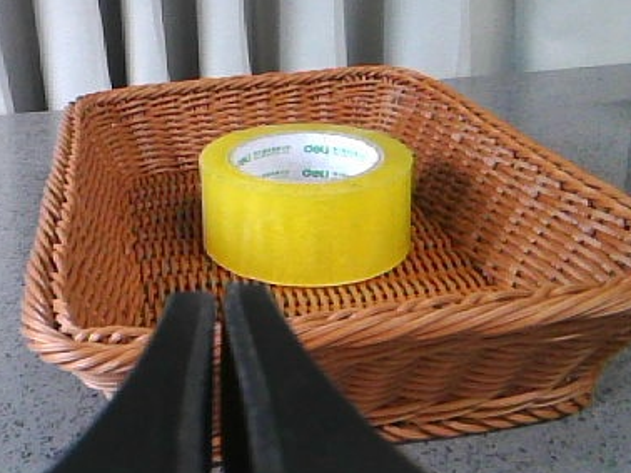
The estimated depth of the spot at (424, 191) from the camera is 49 centimeters.
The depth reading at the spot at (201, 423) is 9 centimeters.
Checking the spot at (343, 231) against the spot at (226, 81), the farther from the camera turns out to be the spot at (226, 81).
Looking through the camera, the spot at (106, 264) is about 37 centimeters away.
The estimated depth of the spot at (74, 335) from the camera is 25 centimeters.
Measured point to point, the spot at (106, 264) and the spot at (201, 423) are 29 centimeters apart.
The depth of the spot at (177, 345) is 10 centimeters.
